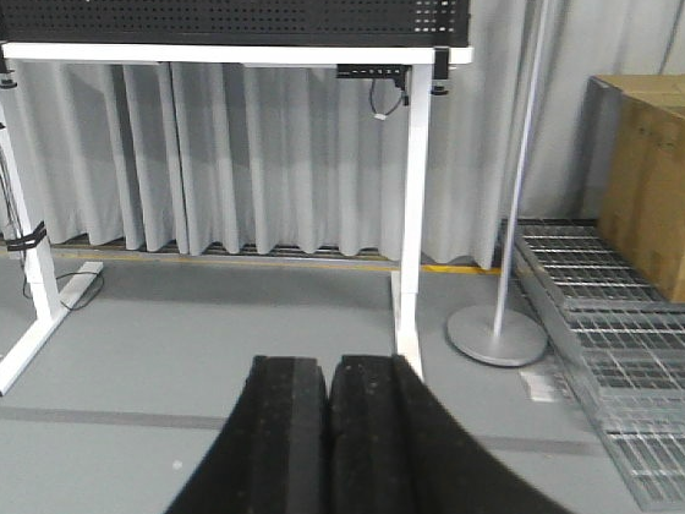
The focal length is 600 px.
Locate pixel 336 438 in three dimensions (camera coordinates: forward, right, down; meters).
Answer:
(0.095, -0.001, 0.028)

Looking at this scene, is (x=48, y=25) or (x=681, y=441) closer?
(x=48, y=25)

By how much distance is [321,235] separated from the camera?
217.9 cm

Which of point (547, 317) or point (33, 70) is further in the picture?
point (33, 70)

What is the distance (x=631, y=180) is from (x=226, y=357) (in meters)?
1.236

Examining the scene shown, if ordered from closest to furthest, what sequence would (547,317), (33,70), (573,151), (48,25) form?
(48,25) < (547,317) < (33,70) < (573,151)

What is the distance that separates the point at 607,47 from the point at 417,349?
115.8cm

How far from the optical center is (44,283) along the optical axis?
1725 millimetres

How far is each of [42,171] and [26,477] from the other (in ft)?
3.810

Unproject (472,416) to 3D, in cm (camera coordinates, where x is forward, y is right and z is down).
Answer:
(148.1, 31.2, 38.3)

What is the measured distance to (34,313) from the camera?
1.848 metres

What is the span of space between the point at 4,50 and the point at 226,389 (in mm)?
914

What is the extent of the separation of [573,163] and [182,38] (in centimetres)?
147.9

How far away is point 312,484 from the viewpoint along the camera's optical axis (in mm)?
84

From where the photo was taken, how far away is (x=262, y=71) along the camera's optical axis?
188.7 cm

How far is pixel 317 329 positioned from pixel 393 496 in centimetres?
173.4

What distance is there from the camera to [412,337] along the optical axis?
68.14 inches

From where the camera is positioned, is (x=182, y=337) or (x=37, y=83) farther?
(x=37, y=83)

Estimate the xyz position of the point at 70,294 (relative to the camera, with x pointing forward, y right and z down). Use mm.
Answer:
(1927, -867, 119)

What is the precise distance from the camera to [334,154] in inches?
79.85

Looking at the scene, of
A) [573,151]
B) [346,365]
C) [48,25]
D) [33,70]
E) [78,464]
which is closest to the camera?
[346,365]

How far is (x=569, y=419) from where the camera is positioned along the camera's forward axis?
1475 millimetres

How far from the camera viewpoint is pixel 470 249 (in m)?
2.167
